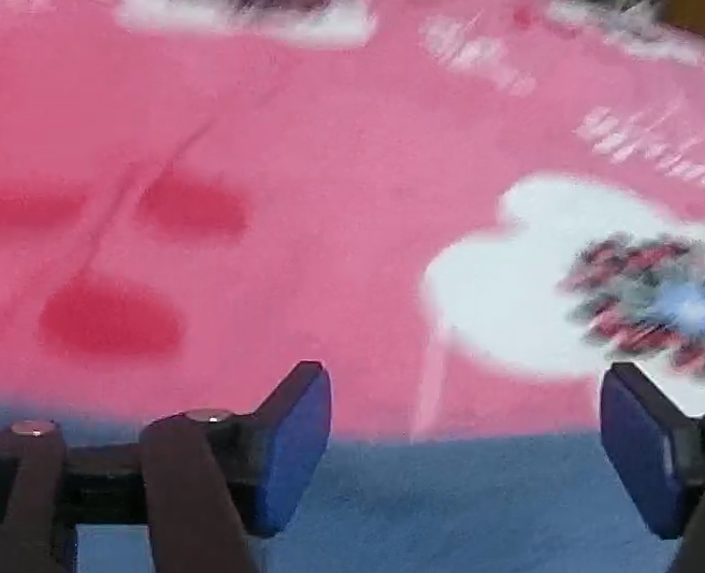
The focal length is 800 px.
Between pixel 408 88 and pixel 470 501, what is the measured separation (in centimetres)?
36.1

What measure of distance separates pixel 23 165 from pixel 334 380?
0.16 metres

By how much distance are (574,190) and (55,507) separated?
0.39 m

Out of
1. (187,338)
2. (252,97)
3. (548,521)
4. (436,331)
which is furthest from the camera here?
(252,97)

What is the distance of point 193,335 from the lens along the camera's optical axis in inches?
10.04

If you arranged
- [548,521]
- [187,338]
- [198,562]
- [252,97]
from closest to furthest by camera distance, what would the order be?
[198,562], [548,521], [187,338], [252,97]

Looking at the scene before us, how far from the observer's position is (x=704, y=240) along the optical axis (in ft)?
1.39

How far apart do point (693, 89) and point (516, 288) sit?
1.861 feet

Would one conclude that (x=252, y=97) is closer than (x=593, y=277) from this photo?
No

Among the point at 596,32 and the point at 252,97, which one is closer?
the point at 252,97

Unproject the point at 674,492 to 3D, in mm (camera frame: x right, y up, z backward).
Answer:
(39, -27, -92)

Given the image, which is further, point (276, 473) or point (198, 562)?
point (276, 473)

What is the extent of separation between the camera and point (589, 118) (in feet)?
1.82

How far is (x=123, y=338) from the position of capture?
0.24 meters

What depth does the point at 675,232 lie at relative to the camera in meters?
0.42

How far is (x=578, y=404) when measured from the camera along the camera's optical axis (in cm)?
28.1

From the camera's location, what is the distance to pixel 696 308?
358 mm

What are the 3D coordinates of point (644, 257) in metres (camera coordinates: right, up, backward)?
(0.147, 0.013, -0.386)

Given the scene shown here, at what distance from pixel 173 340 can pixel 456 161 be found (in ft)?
0.74

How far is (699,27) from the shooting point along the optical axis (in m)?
2.08

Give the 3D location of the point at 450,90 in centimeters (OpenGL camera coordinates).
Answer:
(6.6, 13.2, -52.9)

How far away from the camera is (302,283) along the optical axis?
0.30m

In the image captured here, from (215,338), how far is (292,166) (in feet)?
0.46
